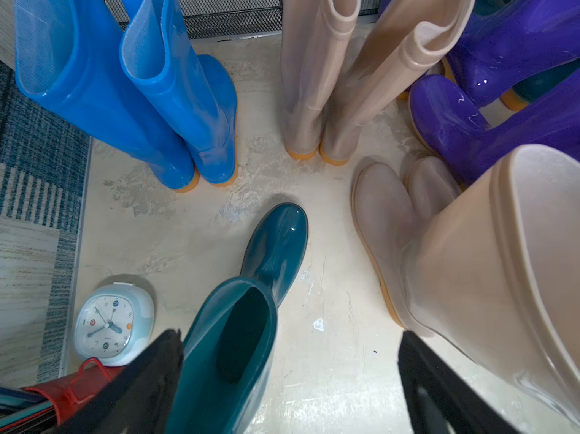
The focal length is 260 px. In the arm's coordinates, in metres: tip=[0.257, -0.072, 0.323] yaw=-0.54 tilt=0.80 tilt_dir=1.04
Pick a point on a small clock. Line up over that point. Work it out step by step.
Small clock: pixel (115, 324)
Spot straight below the gripper: (294, 306)
Error right in the picture ≈ -0.249 m
Error up in the picture ≈ -0.020 m
Picture right, in the arm's axes = (cos(yaw), sin(yaw)) = (cos(-0.54), sin(-0.54)) = (0.858, -0.514)
Picture up, in the arm's axes = (-sin(yaw), cos(yaw)) = (0.514, 0.858)
Move = error right × picture right + error up × picture up = -0.249 × (0.858, -0.514) + (-0.020) × (0.514, 0.858) = (-0.224, 0.111) m
Target = tip + move = (0.257, -0.072) + (-0.224, 0.111) = (0.033, 0.039) m
Distance to move = √((-0.224)² + 0.111²) = 0.250 m
Lined up already (within 0.02 m)? 0.250 ≥ 0.02, so no
